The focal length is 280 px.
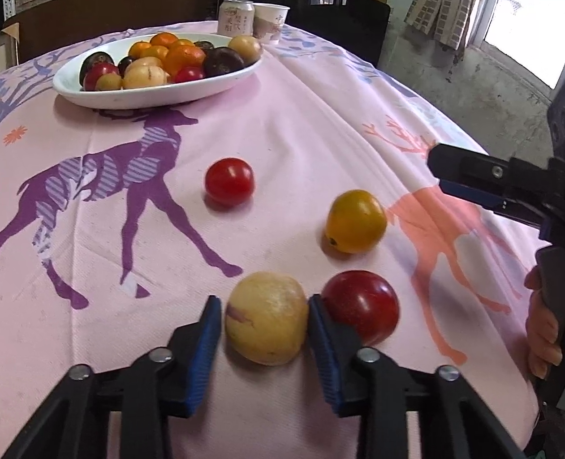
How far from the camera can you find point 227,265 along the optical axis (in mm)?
144

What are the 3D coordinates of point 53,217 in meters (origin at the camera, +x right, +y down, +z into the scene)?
(-0.149, -0.009, 0.134)

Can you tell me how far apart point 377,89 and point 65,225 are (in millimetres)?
419

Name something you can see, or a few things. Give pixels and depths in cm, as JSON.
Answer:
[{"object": "small red fruit", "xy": [229, 182], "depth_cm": 15.5}, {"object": "white oval dish", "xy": [160, 91], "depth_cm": 19.0}, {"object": "orange fruit", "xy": [355, 221], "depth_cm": 14.4}, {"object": "pale yellow fruit", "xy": [267, 318], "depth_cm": 9.1}, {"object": "drink can", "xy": [237, 18], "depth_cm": 37.6}, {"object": "dark red fruit", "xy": [361, 306], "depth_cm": 10.3}]

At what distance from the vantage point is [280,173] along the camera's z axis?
199mm

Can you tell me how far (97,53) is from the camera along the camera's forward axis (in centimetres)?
21.1

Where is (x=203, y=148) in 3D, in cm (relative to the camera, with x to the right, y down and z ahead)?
(-6.0, -6.2, 20.0)

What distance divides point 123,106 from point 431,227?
276 mm

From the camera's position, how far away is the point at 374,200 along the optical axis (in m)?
0.15

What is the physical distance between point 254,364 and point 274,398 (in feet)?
0.06

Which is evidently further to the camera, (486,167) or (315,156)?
(315,156)

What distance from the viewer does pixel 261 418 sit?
9.8 cm

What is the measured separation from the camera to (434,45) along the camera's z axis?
1.09 meters

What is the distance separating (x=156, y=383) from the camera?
6.1 cm

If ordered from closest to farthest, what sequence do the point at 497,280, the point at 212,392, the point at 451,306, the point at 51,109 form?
the point at 212,392
the point at 451,306
the point at 497,280
the point at 51,109

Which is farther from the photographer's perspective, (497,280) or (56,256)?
(497,280)

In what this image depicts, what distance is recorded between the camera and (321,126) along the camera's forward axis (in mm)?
257

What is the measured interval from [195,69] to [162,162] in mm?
119
